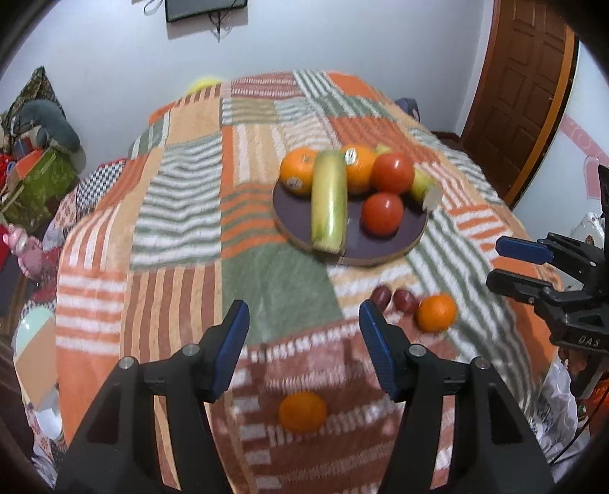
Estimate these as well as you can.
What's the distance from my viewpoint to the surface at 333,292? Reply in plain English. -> The distance from the camera to the surface at 333,292 is 215 millimeters.
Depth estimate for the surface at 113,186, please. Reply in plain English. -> Seen from the camera, the surface at 113,186 lies at a depth of 306 millimeters.
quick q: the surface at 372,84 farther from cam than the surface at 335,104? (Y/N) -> Y.
